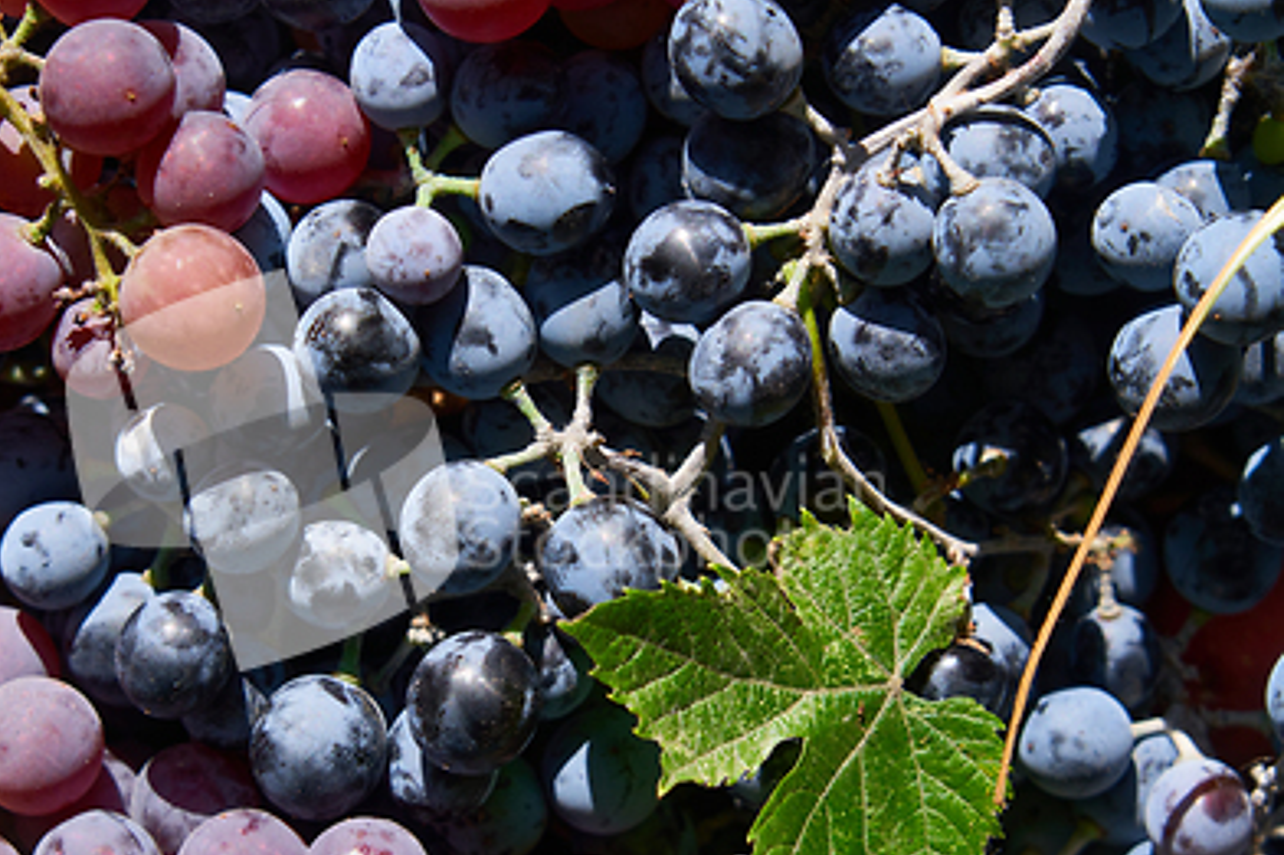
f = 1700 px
Operator: Looking at the picture, what's the actual width of the grape stem at (846, 460), in cm?
Robot: 0.2 cm
Operator: What is the direct line distance between the green grape leaf at (840, 712) and the grape stem at (846, 460)?
A: 4.8 cm B: 1.8 cm C: 3.0 cm D: 1.1 cm
Robot: C
Operator: What's the depth of the green grape leaf in this frame?
A: 19.9 cm B: 10.2 cm
Robot: A
